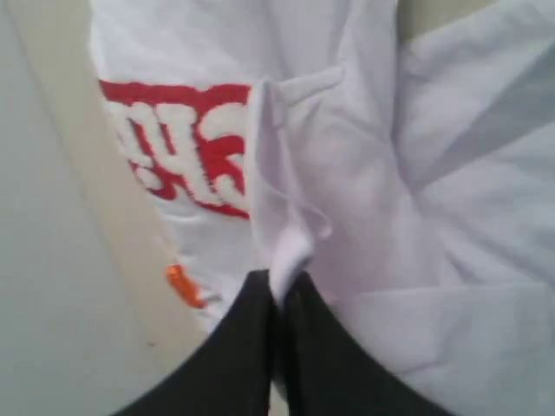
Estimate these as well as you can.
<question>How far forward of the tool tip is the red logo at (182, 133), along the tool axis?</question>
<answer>6 in</answer>
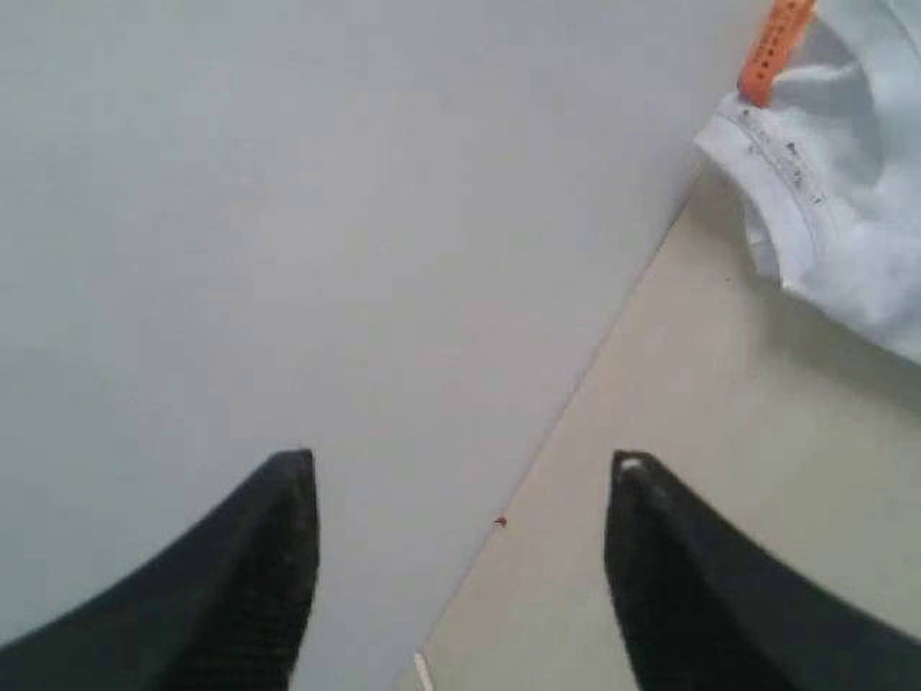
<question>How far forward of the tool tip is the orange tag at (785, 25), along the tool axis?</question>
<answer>10 in</answer>
